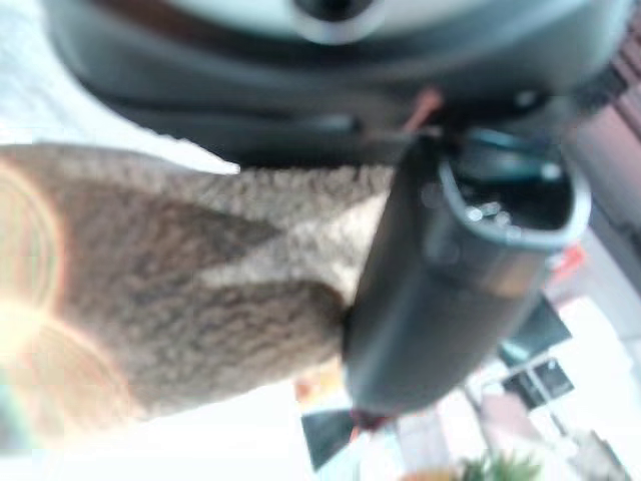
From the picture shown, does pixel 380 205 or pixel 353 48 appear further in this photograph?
pixel 380 205

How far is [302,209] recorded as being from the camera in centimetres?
8.7

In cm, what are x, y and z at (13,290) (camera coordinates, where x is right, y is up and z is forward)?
(-8.0, -0.9, 7.5)

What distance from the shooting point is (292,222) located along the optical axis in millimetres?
86

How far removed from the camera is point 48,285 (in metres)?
0.077

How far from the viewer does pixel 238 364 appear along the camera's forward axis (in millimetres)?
81

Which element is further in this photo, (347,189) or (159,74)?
(347,189)

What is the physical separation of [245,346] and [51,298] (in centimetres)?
4.9

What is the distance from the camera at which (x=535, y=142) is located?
51 millimetres

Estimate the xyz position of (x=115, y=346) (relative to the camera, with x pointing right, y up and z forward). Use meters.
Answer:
(-0.056, -0.024, 0.077)

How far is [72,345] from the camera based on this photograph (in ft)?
0.250

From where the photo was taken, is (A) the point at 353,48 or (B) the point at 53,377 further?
(B) the point at 53,377

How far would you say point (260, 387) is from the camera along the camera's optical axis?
86 mm

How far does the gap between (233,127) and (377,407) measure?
0.244 ft

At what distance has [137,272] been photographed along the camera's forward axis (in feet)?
0.294

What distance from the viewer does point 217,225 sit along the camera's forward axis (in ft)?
0.278

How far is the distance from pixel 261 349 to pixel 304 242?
0.031m

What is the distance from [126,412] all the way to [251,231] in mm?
57

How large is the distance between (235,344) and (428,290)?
5.3 centimetres

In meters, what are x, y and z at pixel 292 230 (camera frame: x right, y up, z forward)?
(-0.012, 0.006, 0.086)
